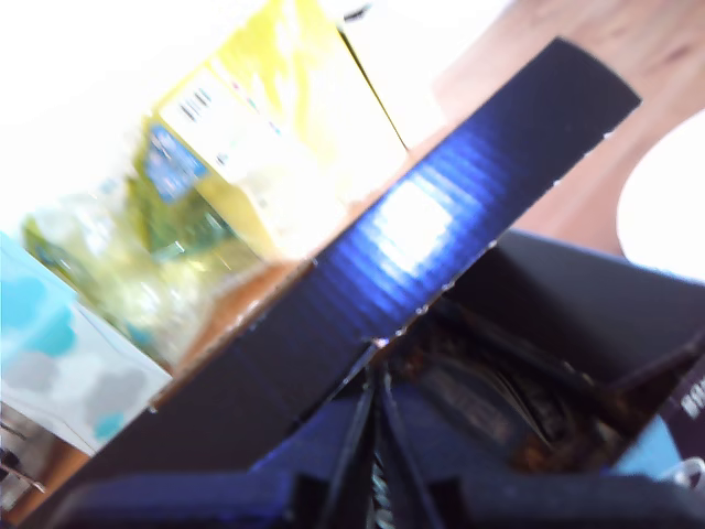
Depth of the spot at x=29, y=20 from the viewer? ~18.2 in
The lid seen at x=420, y=255 is how far from the camera? ~5.0 in
distance from camera to the spot at x=171, y=254? ~19.7 in
